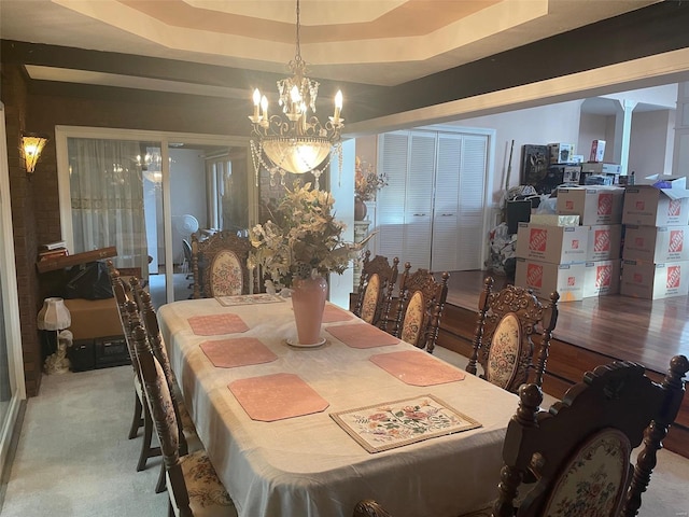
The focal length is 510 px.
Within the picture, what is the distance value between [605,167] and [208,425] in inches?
297

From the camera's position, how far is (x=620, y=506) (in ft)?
4.07

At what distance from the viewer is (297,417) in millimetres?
1709

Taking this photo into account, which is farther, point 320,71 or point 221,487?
point 320,71

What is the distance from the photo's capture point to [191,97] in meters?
5.18

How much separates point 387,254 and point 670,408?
5.84 metres

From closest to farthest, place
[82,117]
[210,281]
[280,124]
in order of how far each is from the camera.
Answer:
[280,124], [210,281], [82,117]

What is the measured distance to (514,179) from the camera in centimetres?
782

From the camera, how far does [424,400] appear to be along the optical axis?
6.15 ft

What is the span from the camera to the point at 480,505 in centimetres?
164

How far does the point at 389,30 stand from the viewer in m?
3.47

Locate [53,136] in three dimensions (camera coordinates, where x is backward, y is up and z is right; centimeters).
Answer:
(-473, 114, -271)

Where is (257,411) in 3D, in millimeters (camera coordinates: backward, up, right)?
(-1734, -523, -296)

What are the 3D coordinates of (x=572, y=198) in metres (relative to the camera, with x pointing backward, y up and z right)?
(-5.58, 0.66, 2.50)

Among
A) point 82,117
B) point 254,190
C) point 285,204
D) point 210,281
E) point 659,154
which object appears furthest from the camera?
point 659,154

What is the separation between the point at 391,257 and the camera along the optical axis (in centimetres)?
696

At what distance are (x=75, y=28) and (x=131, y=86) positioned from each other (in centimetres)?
194

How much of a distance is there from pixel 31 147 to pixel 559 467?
4.25 m

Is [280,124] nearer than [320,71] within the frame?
Yes

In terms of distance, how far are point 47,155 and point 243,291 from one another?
95.6 inches

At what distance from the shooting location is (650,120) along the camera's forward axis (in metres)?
9.38

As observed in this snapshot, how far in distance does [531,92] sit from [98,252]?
3.71 m
